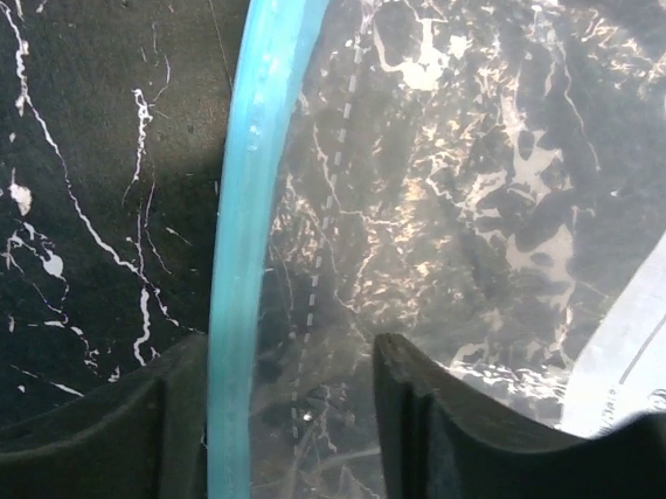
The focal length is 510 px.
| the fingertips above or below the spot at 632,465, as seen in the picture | above |
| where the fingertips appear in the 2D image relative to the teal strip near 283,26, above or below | below |
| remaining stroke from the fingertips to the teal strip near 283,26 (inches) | 2.6 |
